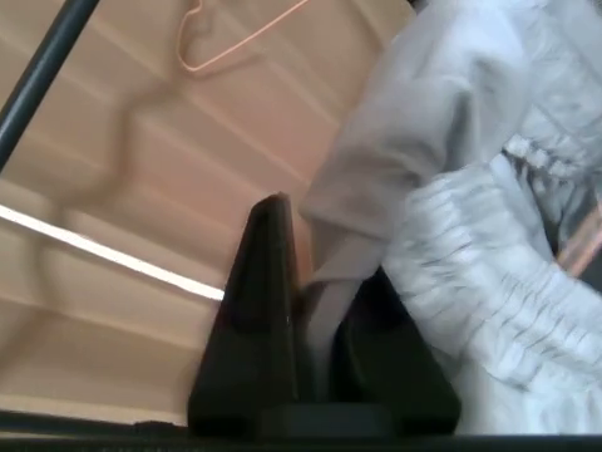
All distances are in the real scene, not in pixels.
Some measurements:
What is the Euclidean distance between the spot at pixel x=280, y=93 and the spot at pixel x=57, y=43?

44.2 cm

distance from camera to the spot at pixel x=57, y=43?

32.5 cm

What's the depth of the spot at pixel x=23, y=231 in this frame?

47.1 cm

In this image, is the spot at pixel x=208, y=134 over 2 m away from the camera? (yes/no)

No

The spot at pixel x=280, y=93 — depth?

72.7 cm

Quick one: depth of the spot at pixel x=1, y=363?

50.4 cm

